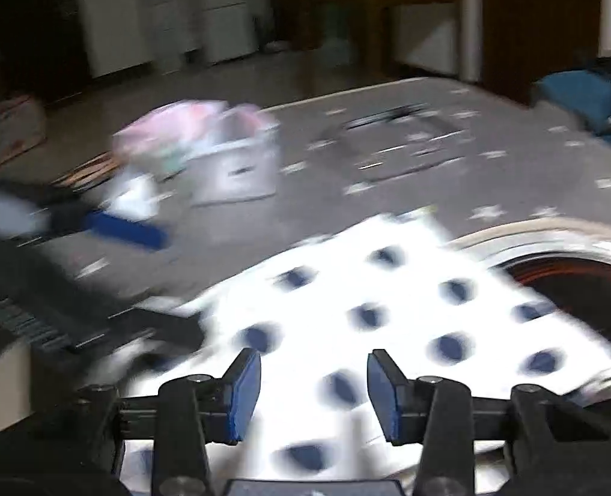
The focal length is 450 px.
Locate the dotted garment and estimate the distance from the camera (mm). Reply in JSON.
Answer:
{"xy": [373, 315], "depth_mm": 241}

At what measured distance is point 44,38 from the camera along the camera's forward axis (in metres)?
3.701

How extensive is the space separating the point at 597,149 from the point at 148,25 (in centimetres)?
472.4

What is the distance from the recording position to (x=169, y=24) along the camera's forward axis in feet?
13.765

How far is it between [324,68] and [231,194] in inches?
141.10

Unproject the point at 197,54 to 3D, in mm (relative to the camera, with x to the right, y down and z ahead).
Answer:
(-1177, -2112, 4477)

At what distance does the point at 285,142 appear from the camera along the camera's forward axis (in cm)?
55.2

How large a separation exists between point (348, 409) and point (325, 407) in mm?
10

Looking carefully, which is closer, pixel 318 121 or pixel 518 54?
pixel 318 121

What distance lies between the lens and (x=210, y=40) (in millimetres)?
4160

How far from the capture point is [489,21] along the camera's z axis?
225.9 cm

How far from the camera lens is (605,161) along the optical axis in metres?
0.451

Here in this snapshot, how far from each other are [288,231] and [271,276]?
0.122 metres

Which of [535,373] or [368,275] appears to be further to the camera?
[368,275]

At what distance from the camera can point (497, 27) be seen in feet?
7.460

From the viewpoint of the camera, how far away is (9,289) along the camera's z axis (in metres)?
0.143

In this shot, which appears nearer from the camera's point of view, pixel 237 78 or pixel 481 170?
pixel 481 170

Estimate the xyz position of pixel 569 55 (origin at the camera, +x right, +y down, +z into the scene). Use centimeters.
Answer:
(146.5, -107.8, 201.7)
